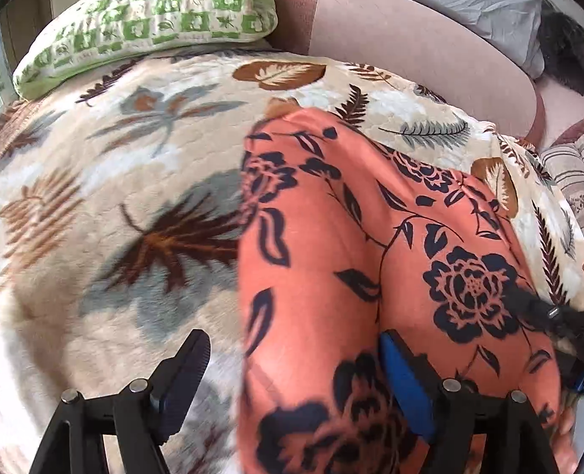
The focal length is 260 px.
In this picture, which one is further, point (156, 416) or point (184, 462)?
point (184, 462)

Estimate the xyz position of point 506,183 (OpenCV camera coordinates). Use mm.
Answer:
(351, -100, 312)

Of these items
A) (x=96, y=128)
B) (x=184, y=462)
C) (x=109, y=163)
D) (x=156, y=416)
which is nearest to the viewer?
(x=156, y=416)

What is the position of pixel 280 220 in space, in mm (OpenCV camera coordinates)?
(-5, -8, 118)

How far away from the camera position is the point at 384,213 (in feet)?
0.512

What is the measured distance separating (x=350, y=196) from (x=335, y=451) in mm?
128

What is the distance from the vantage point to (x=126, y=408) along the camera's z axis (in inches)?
2.03

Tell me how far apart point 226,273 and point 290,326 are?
8.6 cm

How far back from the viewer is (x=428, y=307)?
12.4 cm

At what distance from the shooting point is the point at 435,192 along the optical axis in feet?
0.610

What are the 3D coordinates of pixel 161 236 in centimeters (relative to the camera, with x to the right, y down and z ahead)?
(-9.3, -0.2, 16.8)

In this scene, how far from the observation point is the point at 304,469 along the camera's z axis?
5.9cm

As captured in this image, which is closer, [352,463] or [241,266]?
[352,463]

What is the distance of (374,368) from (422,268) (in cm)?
7.4

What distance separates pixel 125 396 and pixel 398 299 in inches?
5.04

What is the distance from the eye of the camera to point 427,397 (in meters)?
0.061

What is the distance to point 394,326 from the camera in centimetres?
11.5

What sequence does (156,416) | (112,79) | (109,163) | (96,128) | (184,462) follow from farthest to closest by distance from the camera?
(112,79), (96,128), (109,163), (184,462), (156,416)

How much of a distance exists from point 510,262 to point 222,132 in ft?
0.902

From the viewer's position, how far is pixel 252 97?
0.284 meters

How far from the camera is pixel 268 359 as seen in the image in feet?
0.275

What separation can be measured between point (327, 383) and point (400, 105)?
0.407 meters

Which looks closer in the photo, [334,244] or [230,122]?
[334,244]
